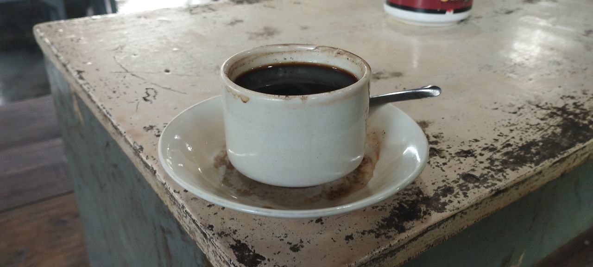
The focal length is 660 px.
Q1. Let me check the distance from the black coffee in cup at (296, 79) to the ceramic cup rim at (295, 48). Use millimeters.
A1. 19 mm

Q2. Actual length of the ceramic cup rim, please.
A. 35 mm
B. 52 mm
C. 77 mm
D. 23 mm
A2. C. 77 mm

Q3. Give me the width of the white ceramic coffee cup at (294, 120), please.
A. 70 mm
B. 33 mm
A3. A. 70 mm

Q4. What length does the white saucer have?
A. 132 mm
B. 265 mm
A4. A. 132 mm

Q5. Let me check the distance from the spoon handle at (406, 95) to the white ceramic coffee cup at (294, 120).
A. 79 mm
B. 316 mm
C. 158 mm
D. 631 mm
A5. A. 79 mm

